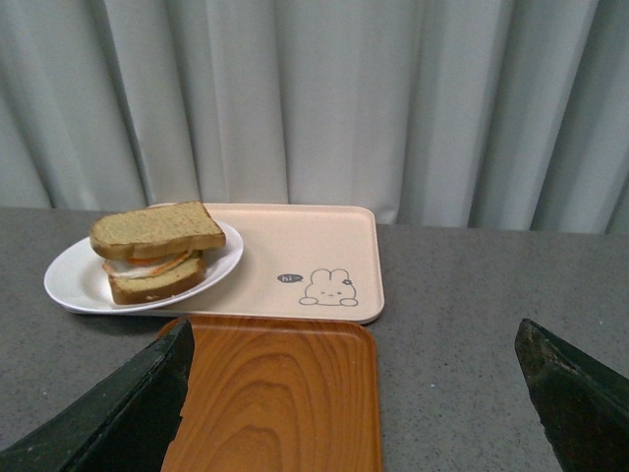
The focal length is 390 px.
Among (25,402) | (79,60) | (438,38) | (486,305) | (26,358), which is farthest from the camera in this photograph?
(79,60)

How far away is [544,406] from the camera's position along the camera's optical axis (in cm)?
8.8

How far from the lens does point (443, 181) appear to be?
596 mm

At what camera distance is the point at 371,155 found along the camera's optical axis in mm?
585

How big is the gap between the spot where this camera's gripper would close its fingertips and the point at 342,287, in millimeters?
387

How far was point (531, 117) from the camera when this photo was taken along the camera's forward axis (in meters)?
0.534

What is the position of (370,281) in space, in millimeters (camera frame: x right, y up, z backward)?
(69, -52, -494)

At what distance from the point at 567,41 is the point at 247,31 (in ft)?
1.305

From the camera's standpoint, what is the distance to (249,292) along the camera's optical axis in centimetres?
47.9

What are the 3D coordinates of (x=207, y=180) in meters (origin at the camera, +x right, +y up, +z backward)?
(-0.175, 0.098, -0.641)

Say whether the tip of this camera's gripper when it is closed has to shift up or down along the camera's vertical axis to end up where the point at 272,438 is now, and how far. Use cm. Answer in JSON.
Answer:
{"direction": "down", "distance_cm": 13.8}

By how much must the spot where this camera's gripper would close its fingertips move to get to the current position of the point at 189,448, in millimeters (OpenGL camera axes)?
(-108, -143, -208)

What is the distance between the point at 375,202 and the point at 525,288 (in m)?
0.248

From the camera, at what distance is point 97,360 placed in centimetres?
39.0

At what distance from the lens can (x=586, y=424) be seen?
7.6 cm

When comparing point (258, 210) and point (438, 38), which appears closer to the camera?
point (438, 38)

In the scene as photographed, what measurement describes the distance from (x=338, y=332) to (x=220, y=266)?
0.582ft

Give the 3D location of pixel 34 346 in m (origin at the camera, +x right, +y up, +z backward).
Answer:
(-0.294, -0.112, -0.407)

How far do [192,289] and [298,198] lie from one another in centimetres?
26.5

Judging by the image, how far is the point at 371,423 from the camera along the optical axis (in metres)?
0.326

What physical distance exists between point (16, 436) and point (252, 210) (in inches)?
16.08

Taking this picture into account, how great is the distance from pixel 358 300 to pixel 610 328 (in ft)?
0.908

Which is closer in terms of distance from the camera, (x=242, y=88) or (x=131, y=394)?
(x=131, y=394)

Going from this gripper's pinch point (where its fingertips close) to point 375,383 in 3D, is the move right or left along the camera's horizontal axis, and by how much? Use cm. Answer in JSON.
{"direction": "right", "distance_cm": 4.8}

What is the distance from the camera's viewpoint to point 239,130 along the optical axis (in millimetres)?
568

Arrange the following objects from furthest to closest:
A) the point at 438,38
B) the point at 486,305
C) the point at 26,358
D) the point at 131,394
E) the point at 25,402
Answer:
the point at 438,38 → the point at 486,305 → the point at 26,358 → the point at 25,402 → the point at 131,394

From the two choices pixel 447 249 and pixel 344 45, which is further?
pixel 447 249
